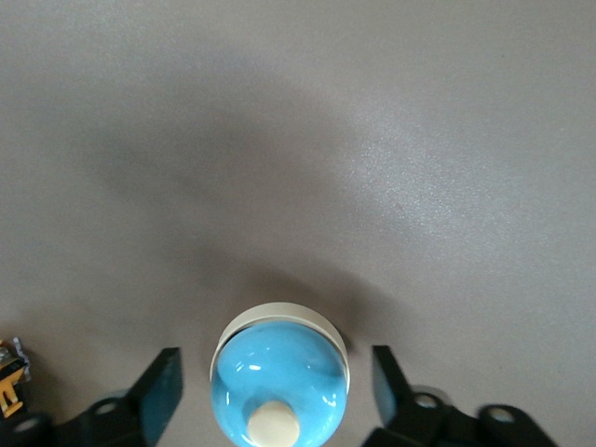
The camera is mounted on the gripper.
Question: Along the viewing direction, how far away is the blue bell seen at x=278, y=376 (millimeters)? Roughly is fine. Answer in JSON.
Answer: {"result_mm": 136}

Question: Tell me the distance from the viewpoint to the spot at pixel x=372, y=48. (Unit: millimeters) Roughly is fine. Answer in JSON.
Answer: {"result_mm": 145}

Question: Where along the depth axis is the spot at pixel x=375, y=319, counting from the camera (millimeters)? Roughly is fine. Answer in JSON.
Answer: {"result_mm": 166}

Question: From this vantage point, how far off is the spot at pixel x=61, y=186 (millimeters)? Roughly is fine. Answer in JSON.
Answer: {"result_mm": 160}

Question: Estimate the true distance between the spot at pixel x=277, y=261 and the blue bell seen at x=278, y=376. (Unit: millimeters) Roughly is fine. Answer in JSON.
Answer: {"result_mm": 49}

